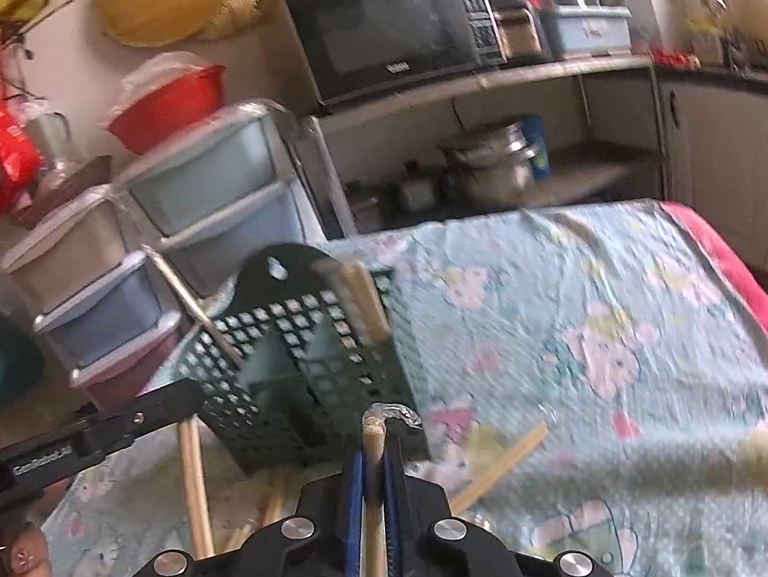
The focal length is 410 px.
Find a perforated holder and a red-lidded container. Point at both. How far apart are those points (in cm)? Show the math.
Perforated holder: pixel (307, 383), depth ≈ 26.4 cm
Red-lidded container: pixel (192, 95), depth ≈ 63.7 cm
Gap in the image plane ≈ 60.8 cm
Depth gap = 63.7 - 26.4 = 37.3 cm
Total distance = sqrt(gap in the image plane^2 + depth gap^2) = sqrt(60.8^2 + 37.3^2) = 71.3 cm
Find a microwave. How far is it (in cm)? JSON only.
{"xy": [358, 41], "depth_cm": 64.6}
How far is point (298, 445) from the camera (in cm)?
31.3
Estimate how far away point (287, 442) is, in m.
0.312
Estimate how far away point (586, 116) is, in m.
1.262
